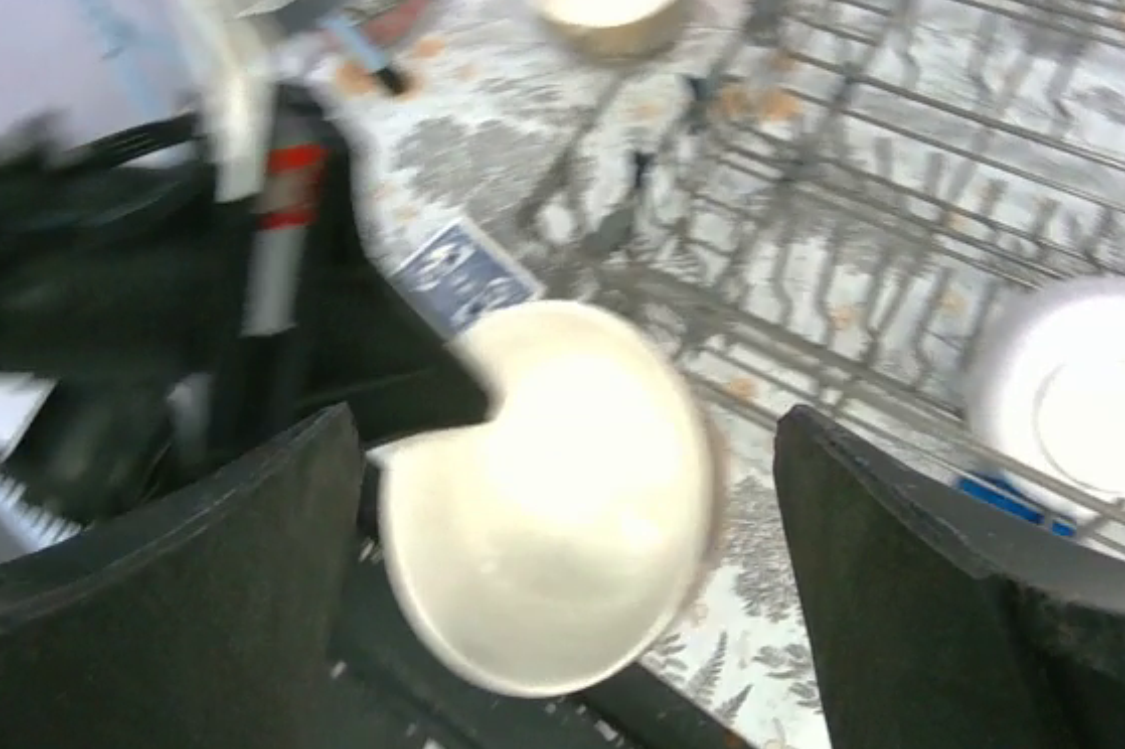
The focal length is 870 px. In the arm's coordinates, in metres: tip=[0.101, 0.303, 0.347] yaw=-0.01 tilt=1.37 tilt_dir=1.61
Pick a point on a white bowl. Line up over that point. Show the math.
White bowl: pixel (546, 506)
Where the gripper would land: (660, 584)
Error right in the image ≈ -0.041 m
Error up in the image ≈ 0.033 m
Image right, in the arm's axes = (cos(yaw), sin(yaw)) = (cos(-0.01), sin(-0.01)) = (1.000, -0.010)
Image up, in the arm's axes = (-sin(yaw), cos(yaw)) = (0.010, 1.000)
Move = error right × image right + error up × image up = -0.041 × (1.000, -0.010) + 0.033 × (0.010, 1.000) = (-0.041, 0.033) m
Target = tip + move = (0.101, 0.303) + (-0.041, 0.033) = (0.060, 0.336) m
Distance to move = √((-0.041)² + 0.033²) = 0.053 m
Lined up before moving (within 0.02 m)? 0.053 ≥ 0.02, so no
